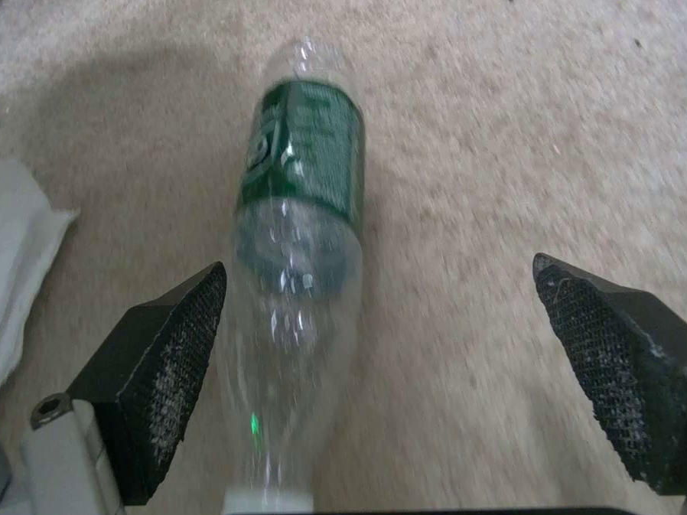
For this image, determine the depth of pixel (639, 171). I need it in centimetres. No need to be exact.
Roughly 22 centimeters.
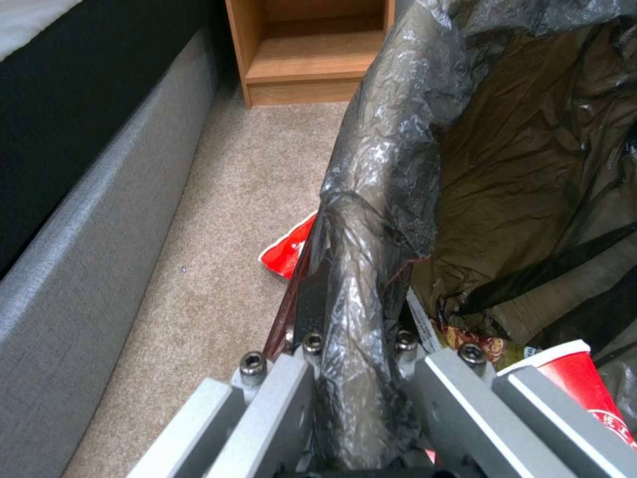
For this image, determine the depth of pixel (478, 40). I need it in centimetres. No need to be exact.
Roughly 15 centimeters.
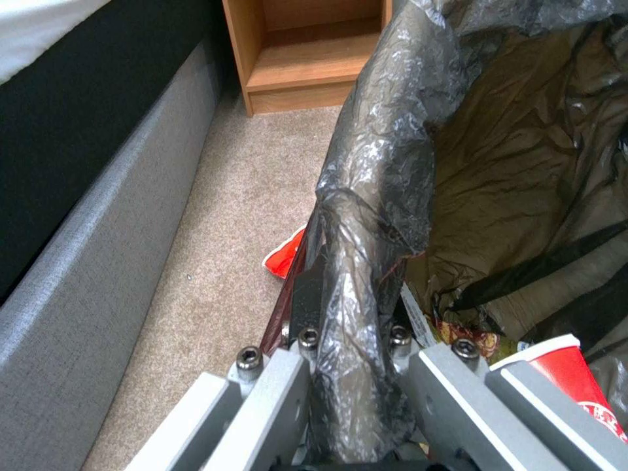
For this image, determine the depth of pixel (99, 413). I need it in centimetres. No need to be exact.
Roughly 48 centimeters.
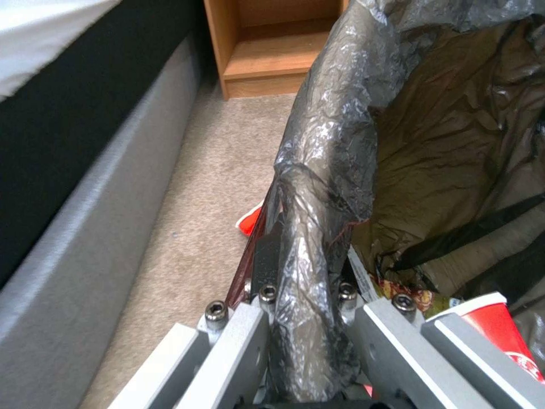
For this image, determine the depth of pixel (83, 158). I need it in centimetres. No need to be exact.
Roughly 48 centimeters.
